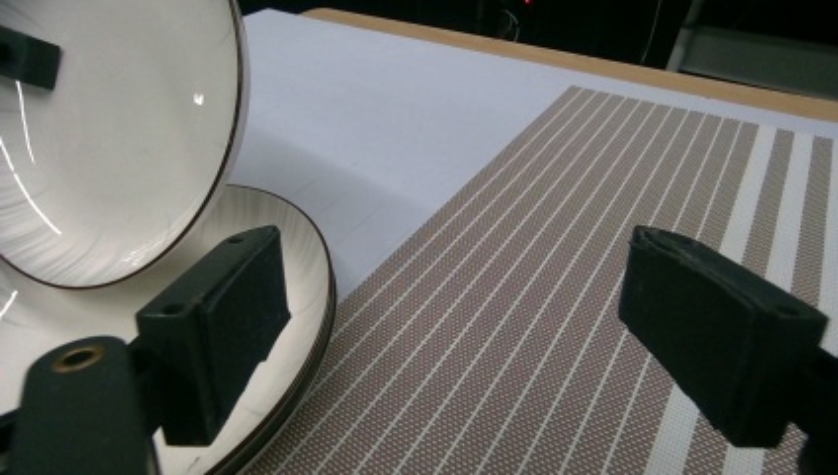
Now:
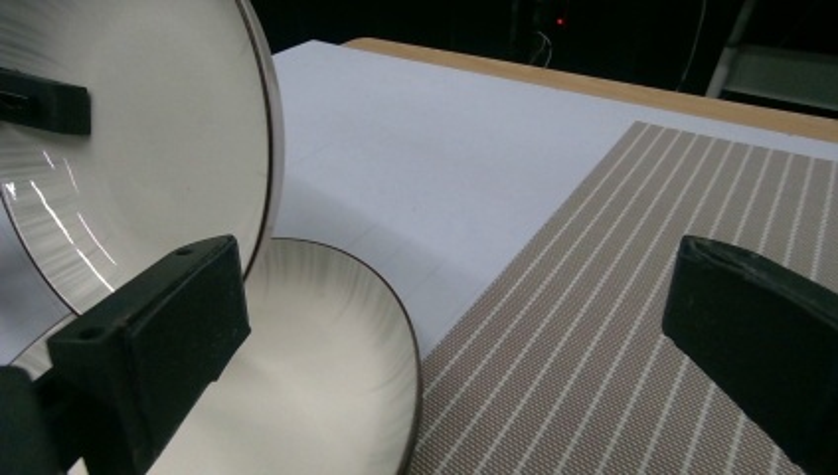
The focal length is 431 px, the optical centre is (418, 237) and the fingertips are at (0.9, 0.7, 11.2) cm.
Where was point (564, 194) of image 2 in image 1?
[497, 150]
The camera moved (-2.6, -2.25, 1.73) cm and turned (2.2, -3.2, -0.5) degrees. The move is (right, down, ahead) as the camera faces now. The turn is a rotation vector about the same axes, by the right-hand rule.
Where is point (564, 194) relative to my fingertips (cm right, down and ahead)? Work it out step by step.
Match in image 1: (497, 150)
Lens distortion: small
Corrected for the turn = (497, 150) rotated by (-2.2, 3.2, 0.5) degrees = (522, 167)
Disparity in x = 522 - 564 = -42 px
Pixels from centre = 522 - 418 = 104 px
Depth = (focal length * move right - pixels from centre * move ahead) / disparity = (431 * (-2.6) - 104 * 1.73) / (-42) = (-1120.6 - 179.92) / (-42) = -1300.52 / (-42) = 31.0 cm
Right of the camera = (x - centre x) * depth / focal length = (564 - 418) * 31.0 / 431 = 10.5 cm
Down from the camera = (y - centre y) * depth / focal length = (194 - 237) * 31.0 / 431 = -3.1 cm
From the fingertips = (right, down, depth) - fingertips = (10.5, -3.1, 31.0) - (0.9, 0.7, 11.2) = (9.6, -3.8, 19.8) cm
Is that point where the fingertips would close? no
